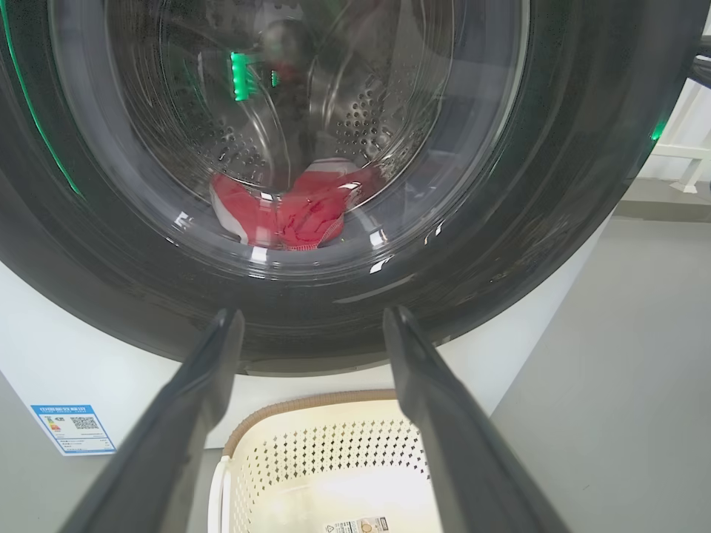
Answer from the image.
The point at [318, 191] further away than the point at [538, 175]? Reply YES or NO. YES
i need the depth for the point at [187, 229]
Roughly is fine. 31 centimeters
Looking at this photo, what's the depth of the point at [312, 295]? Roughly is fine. 32 centimeters
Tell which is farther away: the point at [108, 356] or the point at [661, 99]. the point at [108, 356]
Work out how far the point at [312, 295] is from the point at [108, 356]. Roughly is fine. 22 centimeters
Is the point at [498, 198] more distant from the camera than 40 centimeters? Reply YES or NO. NO
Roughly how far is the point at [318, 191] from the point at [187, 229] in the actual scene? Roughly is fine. 13 centimeters
